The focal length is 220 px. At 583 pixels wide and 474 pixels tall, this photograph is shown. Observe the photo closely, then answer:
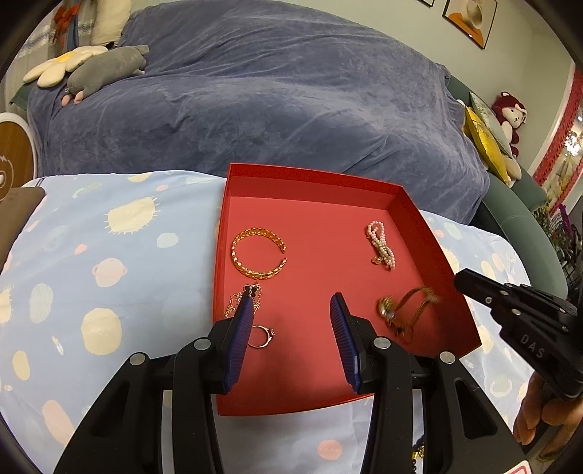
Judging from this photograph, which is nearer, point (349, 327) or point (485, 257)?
point (349, 327)

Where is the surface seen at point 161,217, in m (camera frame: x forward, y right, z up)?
(0.225, -0.150, 0.032)

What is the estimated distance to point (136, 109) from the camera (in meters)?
0.50

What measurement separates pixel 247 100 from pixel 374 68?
2.556 feet

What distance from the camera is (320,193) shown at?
0.29 metres

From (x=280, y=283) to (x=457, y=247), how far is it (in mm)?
337

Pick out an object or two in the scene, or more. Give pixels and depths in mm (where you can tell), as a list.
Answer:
- ring (261, 335)
- blue-grey blanket (273, 91): 634 mm
- gold open bangle (259, 253)
- blurred gold bracelet (406, 312)
- red tray (313, 175): 269 mm
- thin gold chain (235, 300)

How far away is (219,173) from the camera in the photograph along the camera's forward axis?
26.91 inches

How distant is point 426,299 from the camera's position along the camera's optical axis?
23.4cm

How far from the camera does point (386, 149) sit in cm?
70.0

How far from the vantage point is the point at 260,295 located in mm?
200

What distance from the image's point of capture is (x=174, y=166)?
65.3 cm

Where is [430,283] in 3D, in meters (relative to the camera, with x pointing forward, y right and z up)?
(0.236, 0.168, -0.046)

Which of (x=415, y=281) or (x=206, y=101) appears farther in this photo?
(x=206, y=101)

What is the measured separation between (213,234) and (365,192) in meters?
0.20

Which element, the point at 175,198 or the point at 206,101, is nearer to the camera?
the point at 175,198

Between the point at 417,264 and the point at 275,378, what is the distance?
8.71 inches

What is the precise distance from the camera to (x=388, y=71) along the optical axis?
873 millimetres
